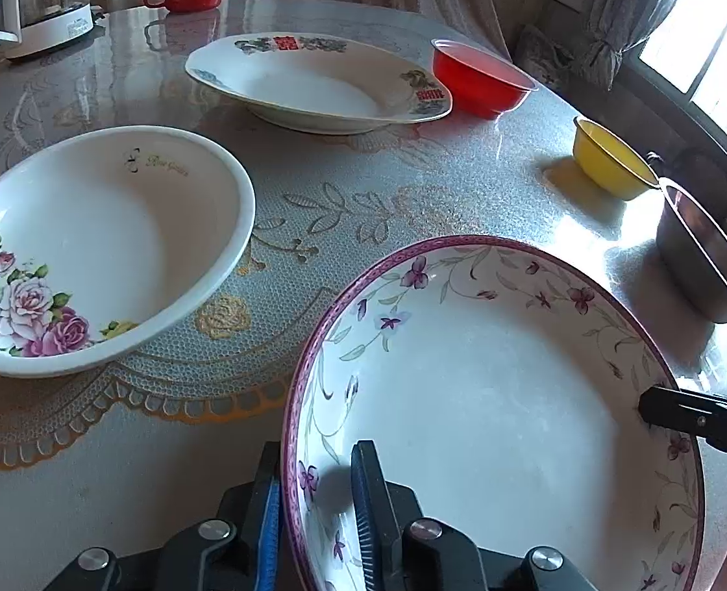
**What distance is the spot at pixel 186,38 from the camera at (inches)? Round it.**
About 15in

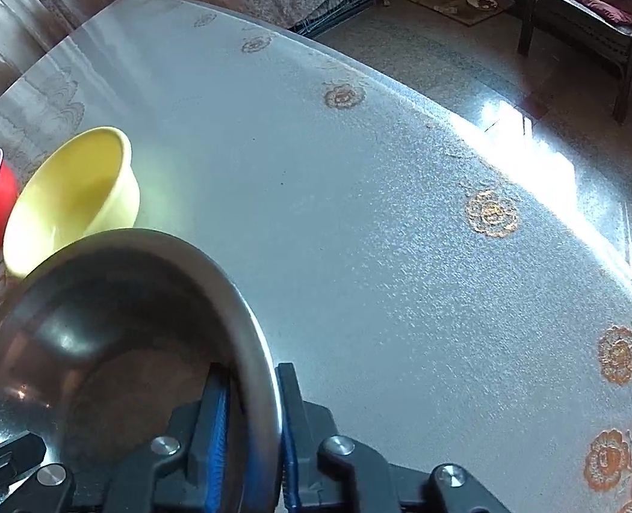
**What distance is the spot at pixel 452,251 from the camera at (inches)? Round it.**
About 7in

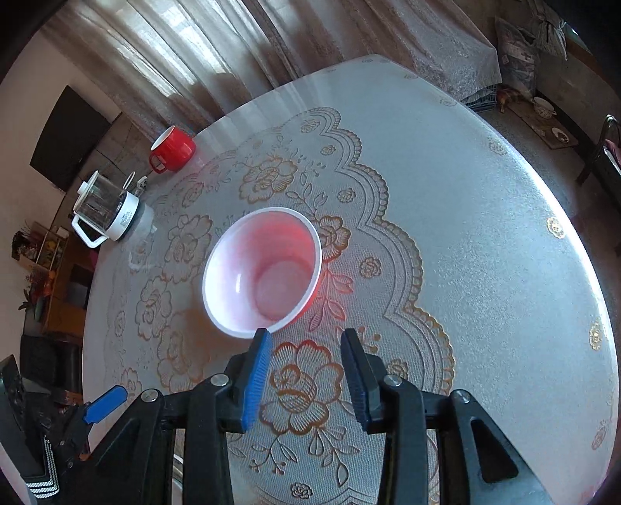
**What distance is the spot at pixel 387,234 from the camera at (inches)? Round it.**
About 8in

